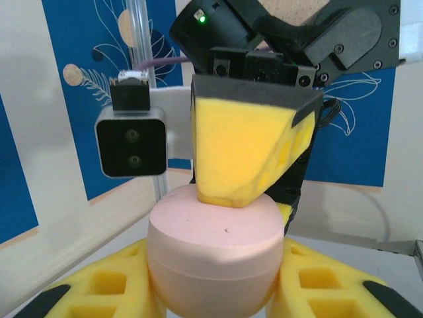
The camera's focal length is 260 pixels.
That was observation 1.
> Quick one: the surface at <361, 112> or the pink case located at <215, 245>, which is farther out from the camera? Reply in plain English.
Looks like the surface at <361, 112>.
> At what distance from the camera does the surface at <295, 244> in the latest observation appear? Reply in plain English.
Roughly 8.1 centimetres from the viewpoint.
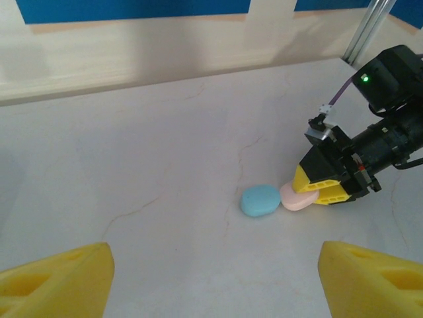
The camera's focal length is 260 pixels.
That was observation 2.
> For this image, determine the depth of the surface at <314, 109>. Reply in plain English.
It's about 57.4 centimetres away.
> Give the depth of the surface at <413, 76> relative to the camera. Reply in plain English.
Depth: 29.4 centimetres.
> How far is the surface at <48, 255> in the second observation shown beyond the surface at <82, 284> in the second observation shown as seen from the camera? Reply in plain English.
Approximately 23.7 centimetres.
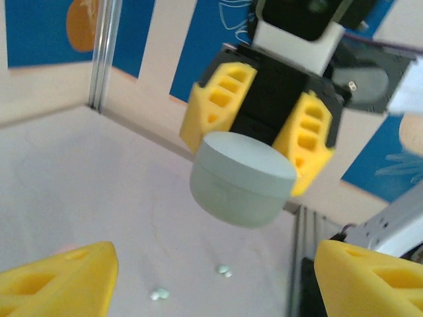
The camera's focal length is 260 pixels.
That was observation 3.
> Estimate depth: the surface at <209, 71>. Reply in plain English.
14.6 centimetres.
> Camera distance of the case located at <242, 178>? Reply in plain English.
It's about 8.7 centimetres away.
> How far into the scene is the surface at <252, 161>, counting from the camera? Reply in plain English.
Depth: 9.2 centimetres.
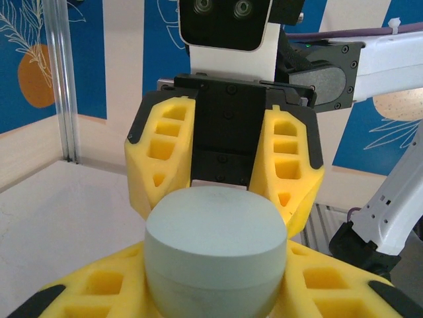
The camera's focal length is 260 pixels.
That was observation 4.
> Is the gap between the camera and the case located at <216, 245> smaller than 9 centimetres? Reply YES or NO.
YES.
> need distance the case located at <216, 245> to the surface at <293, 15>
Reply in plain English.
It's about 11.6 centimetres.
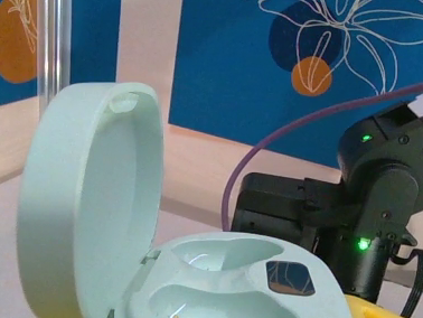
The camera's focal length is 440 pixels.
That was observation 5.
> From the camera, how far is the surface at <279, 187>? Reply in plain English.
Around 33.2 centimetres.
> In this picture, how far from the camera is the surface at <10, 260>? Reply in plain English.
I'd estimate 57.7 centimetres.
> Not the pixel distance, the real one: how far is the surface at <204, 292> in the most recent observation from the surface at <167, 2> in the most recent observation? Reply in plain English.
The distance is about 70.5 centimetres.
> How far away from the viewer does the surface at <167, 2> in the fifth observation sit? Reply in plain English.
Maybe 72.3 centimetres.
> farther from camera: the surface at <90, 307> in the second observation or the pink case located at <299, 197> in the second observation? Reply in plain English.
My answer is the pink case located at <299, 197> in the second observation.
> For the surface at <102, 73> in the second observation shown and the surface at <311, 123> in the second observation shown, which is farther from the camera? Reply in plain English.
Looks like the surface at <102, 73> in the second observation shown.
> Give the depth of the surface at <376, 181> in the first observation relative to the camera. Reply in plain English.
About 61.3 centimetres.
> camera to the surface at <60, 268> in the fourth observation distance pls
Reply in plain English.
Around 44.6 centimetres.
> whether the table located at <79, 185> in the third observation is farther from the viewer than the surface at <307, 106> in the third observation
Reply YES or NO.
YES.
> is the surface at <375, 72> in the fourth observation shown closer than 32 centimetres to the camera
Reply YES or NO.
YES.
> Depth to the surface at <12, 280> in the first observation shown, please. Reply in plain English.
51.7 centimetres from the camera.
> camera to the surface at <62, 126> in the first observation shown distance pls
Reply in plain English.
That's 59.7 centimetres.
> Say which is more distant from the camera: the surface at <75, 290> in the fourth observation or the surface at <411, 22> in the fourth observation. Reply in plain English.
The surface at <411, 22> in the fourth observation, I'd say.
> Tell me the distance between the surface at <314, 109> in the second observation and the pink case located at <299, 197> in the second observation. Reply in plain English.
Roughly 27.5 centimetres in a straight line.
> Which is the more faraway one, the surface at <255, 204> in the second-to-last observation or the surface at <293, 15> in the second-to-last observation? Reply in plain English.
I'd go with the surface at <293, 15> in the second-to-last observation.
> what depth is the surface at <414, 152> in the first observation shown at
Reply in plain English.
The camera is 56.4 centimetres from the surface at <414, 152> in the first observation shown.
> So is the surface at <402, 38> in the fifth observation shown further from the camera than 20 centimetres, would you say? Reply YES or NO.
YES.
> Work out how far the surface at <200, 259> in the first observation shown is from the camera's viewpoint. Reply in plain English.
The surface at <200, 259> in the first observation shown sits about 6.1 centimetres away.
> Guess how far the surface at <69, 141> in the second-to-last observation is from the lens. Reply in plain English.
80.9 centimetres.
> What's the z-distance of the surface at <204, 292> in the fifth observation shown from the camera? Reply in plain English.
I'd say 7.9 centimetres.
